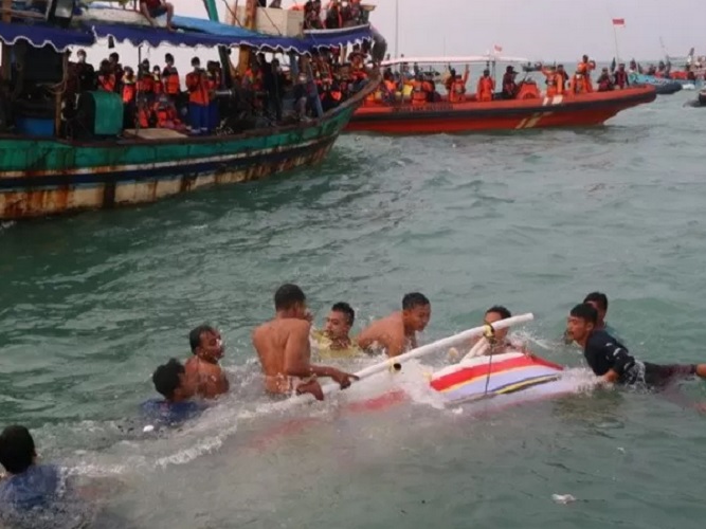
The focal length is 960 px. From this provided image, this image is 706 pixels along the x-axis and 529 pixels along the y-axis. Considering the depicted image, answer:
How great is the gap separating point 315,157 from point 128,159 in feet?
20.1

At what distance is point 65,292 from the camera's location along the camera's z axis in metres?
11.0

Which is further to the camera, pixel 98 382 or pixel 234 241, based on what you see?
pixel 234 241

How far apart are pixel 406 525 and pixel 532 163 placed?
1804 centimetres

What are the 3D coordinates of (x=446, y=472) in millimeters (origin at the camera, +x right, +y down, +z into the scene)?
(629, 1405, 6502)

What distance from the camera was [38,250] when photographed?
12.7m

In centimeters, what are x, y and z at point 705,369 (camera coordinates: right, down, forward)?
(289, 86, 790)

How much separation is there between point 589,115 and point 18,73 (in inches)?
783

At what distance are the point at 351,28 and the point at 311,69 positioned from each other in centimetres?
129

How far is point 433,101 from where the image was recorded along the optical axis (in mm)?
28931

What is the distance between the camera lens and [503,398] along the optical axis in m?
7.46

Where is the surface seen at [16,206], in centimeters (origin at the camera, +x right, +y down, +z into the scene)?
(-475, -81, 1361)

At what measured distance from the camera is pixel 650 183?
1989cm

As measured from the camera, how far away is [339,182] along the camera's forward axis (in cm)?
1933

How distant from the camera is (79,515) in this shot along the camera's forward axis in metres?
5.49

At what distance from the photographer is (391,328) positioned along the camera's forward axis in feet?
26.4

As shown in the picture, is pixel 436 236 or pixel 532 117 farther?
pixel 532 117

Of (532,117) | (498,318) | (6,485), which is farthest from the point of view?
(532,117)

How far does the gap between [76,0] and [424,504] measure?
1084 cm

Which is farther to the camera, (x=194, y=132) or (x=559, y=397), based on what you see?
(x=194, y=132)

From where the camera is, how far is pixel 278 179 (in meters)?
18.6

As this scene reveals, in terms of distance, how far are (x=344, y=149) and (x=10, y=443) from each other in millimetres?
19669

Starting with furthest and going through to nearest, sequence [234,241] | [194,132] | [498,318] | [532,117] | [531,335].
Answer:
1. [532,117]
2. [194,132]
3. [234,241]
4. [531,335]
5. [498,318]
